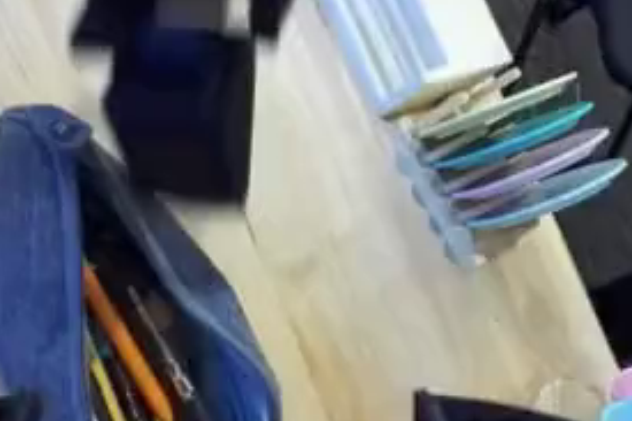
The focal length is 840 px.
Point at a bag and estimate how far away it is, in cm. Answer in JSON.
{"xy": [63, 235], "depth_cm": 38.4}
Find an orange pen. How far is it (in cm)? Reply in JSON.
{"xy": [109, 318], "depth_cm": 43.7}
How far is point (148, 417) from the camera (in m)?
0.449
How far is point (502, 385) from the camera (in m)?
0.643
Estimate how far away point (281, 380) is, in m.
0.537
